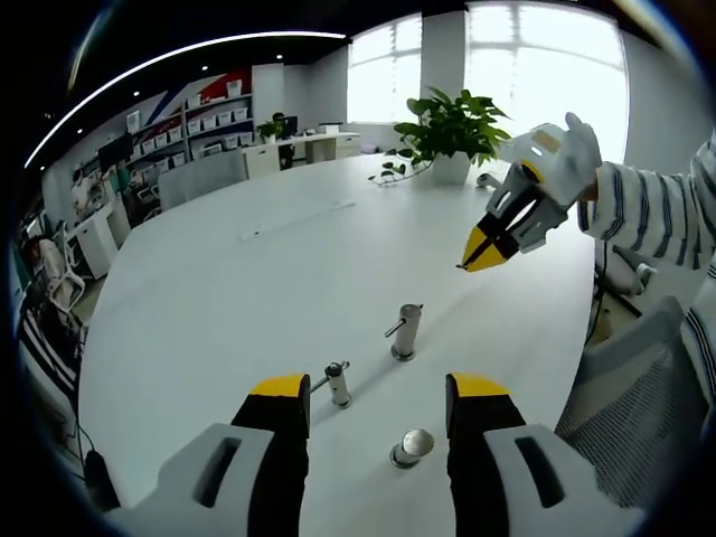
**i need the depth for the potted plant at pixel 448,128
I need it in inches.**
Depth: 24.8 in.

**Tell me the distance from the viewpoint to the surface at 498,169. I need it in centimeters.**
About 116.4 cm.

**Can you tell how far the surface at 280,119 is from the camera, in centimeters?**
Roughly 287.4 cm from the viewpoint.

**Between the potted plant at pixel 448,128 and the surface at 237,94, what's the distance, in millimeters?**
roughly 4985 mm

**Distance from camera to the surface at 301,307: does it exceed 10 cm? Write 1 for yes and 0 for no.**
1

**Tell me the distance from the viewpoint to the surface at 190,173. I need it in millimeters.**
Roughly 730 mm.

